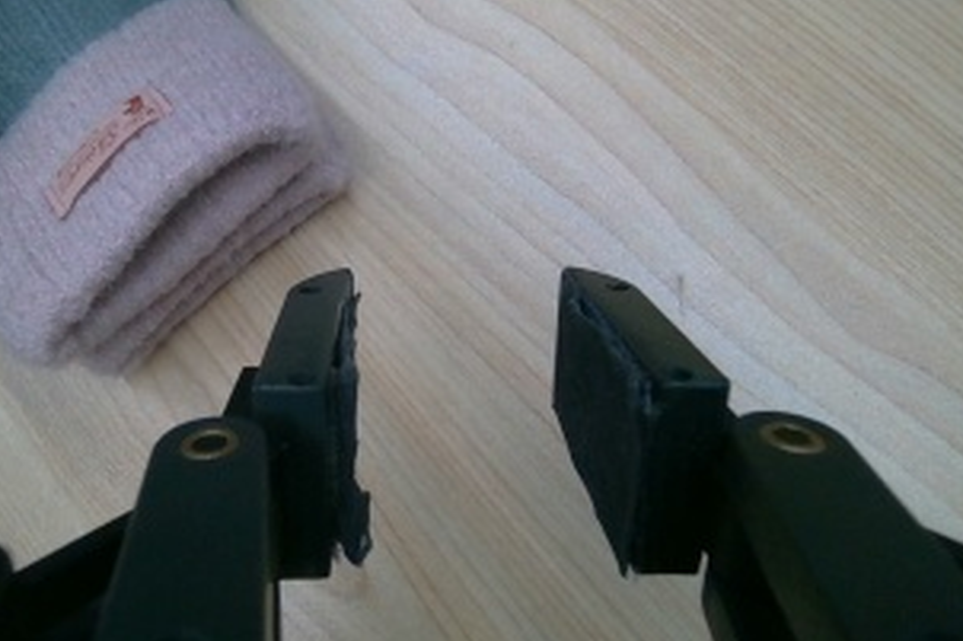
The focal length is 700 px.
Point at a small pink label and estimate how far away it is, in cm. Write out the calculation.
Position in the image: (148, 106)
Edge pixels: (50, 202), (162, 93)
Span in pixels = sqrt((162 - 50)^2 + (202 - 93)^2) = 156 px
Real span ≈ 3.2 cm
Depth = focal length * real span / span in pixels = 700 * 3.2 / 156 = 14.4 cm
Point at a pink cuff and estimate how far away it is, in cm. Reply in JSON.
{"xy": [90, 275], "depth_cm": 13.5}
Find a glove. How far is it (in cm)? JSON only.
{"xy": [52, 20], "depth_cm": 17.8}
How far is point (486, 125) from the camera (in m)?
0.179
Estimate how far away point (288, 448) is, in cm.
7.3
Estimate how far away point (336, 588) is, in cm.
15.1
